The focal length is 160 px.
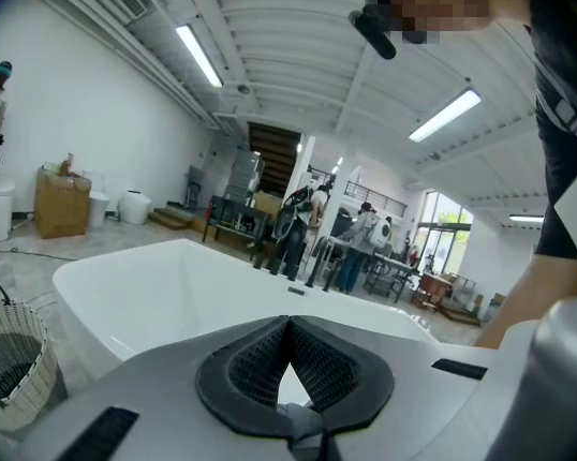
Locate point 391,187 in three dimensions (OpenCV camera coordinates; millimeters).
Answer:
(4110, -1762, 5772)

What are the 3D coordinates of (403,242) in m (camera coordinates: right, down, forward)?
(4.718, 0.468, 5.846)

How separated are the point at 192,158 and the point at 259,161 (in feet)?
6.277

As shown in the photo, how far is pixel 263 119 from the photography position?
291.6 cm

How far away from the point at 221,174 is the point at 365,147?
423.8 cm

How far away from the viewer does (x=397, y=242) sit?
231.24 inches

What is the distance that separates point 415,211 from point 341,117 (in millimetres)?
5697

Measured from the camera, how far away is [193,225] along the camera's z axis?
10.245 ft

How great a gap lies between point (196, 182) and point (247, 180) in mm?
1722

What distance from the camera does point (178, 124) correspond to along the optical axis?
277.5 cm

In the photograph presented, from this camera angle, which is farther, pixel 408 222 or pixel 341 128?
pixel 408 222

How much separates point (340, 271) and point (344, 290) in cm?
31.9

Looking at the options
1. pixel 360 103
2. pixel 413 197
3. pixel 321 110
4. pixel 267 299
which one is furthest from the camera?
pixel 413 197

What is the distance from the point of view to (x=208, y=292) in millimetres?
809

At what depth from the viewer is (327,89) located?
6.396 ft

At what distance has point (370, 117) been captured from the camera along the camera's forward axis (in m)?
2.191

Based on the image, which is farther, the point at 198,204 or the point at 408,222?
the point at 408,222

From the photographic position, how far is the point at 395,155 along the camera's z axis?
9.328ft

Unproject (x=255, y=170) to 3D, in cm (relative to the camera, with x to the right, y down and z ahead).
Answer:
(-68.6, -126.2, 329.6)

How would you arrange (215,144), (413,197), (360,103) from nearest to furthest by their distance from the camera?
(360,103) < (215,144) < (413,197)

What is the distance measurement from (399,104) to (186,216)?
4.238 meters

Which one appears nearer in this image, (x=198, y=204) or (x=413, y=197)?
(x=198, y=204)

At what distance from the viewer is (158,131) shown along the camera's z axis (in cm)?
236.3
